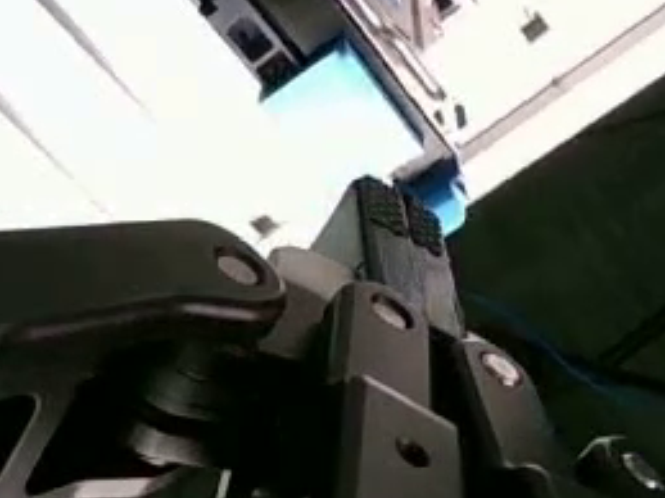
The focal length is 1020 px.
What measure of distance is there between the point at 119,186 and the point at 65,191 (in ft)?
0.068

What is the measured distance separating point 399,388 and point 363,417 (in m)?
0.017

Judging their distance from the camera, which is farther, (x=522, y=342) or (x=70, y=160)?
(x=522, y=342)

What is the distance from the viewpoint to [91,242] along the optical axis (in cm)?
10.5

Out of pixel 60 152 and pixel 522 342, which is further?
pixel 522 342

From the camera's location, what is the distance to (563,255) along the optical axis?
52.20 inches

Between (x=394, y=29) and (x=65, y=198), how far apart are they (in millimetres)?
210

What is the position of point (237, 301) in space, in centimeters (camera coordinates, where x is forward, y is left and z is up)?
(11.0, 1.0, -0.6)

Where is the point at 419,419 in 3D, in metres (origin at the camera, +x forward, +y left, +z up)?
(0.102, -0.009, -0.017)

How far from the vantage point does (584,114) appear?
0.361 m

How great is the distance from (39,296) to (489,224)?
1239mm

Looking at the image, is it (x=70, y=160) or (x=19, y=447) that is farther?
(x=70, y=160)

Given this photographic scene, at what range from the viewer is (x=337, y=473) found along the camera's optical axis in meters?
0.087

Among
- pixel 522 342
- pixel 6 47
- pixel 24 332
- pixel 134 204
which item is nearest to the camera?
pixel 24 332

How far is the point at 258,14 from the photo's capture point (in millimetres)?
188

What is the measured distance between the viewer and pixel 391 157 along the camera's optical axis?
0.643 ft

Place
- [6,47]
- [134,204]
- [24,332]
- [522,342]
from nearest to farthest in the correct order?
[24,332]
[6,47]
[134,204]
[522,342]

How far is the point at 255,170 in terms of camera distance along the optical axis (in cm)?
37.5

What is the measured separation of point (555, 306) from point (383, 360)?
1.287 metres

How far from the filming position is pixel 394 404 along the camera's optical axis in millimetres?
101

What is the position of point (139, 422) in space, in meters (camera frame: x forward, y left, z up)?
(0.108, 0.021, -0.019)

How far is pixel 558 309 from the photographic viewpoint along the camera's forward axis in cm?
136.4

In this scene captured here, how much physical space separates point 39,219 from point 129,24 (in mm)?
86
